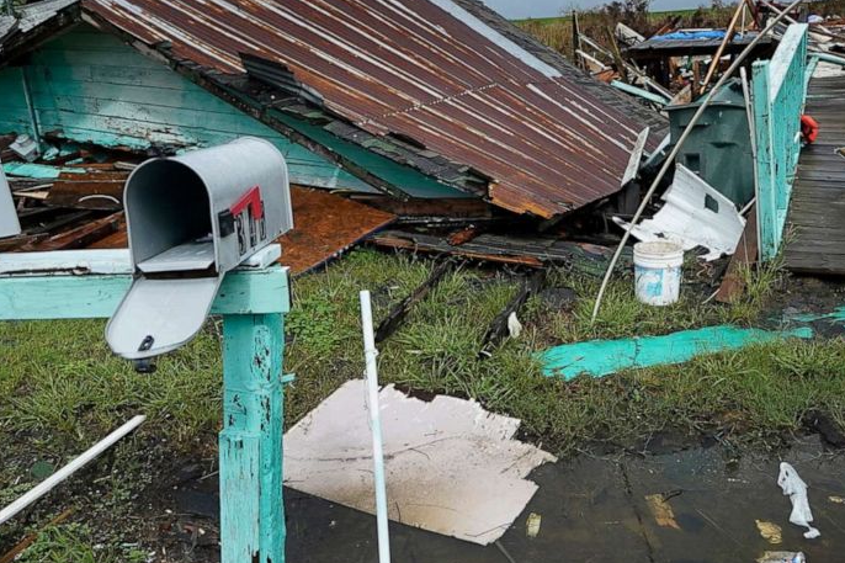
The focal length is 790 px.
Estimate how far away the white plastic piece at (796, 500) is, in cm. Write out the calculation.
Opposite edges: (785, 461), (809, 539)
Physical size ≈ 39.7 cm
Size in the image = √((809 - 785)² + (539 - 461)²) = 82 px
Depth = focal length × physical size / size in the image = 790 × 39.7 / 82 = 382.5 cm
